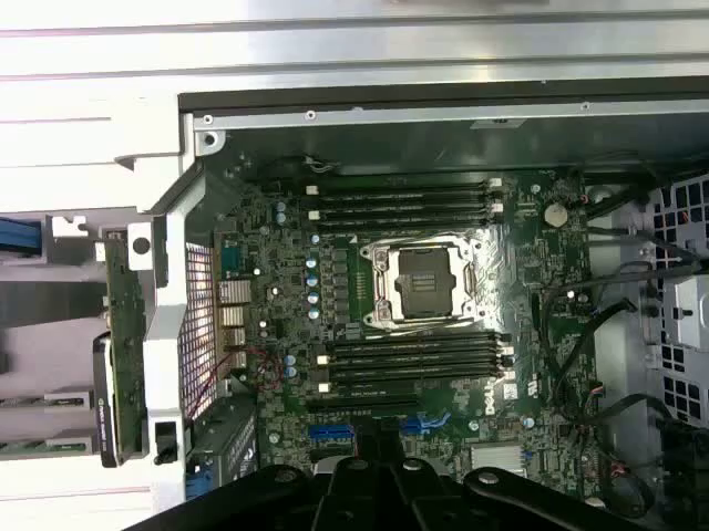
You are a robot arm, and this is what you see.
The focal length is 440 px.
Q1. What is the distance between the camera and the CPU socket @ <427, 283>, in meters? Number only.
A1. 0.360

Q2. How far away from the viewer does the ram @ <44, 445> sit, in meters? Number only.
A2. 0.351

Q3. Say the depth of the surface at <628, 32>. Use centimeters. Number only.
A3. 38.8

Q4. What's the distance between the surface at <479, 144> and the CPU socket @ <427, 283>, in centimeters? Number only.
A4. 11.9

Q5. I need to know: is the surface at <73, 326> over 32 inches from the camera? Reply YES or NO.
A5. NO

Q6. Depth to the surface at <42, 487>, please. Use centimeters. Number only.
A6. 36.7

